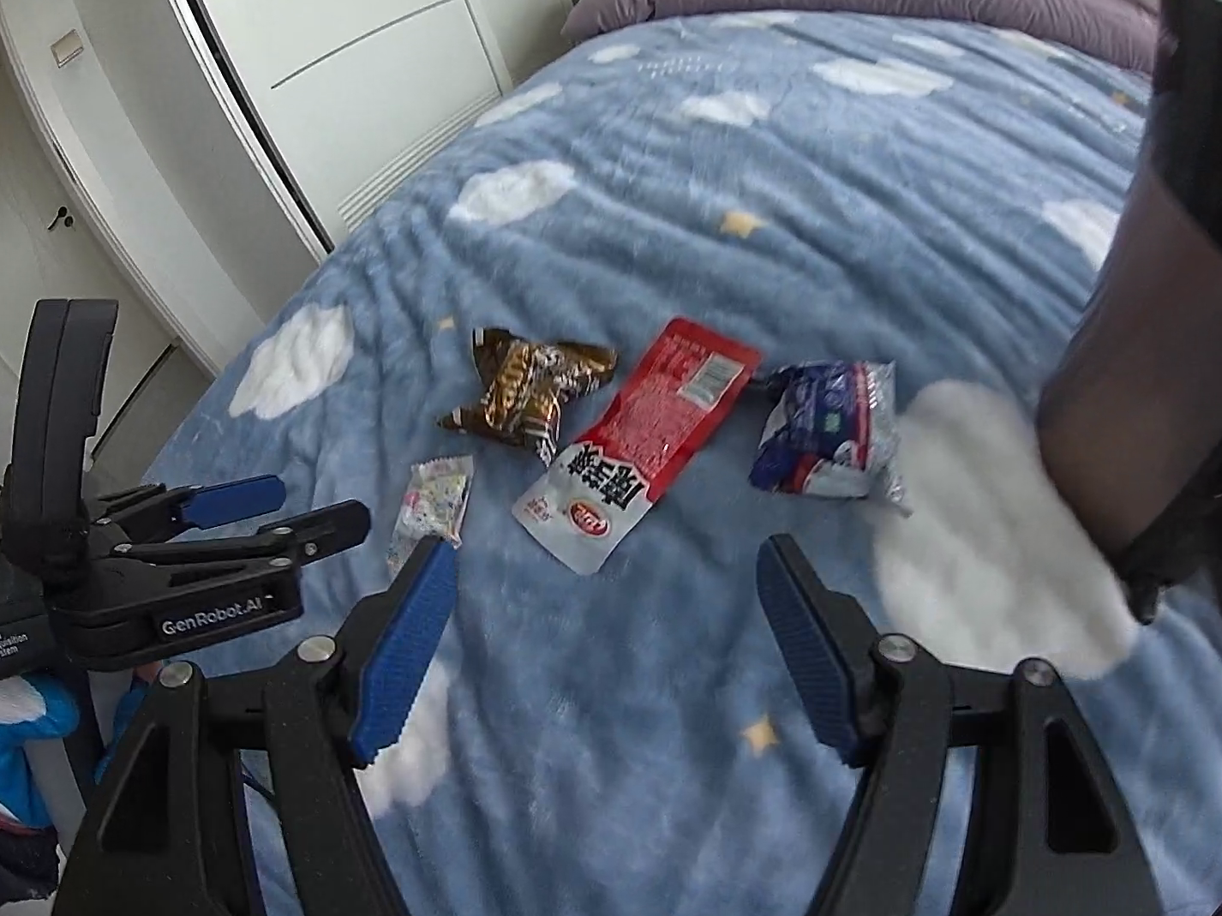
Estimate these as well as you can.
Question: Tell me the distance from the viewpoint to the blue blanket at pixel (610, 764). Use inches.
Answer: 6.9 inches

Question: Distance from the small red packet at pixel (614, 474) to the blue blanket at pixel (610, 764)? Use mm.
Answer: 136 millimeters

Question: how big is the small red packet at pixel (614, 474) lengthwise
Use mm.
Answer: 141 millimeters

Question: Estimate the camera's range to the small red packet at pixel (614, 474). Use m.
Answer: 0.255 meters

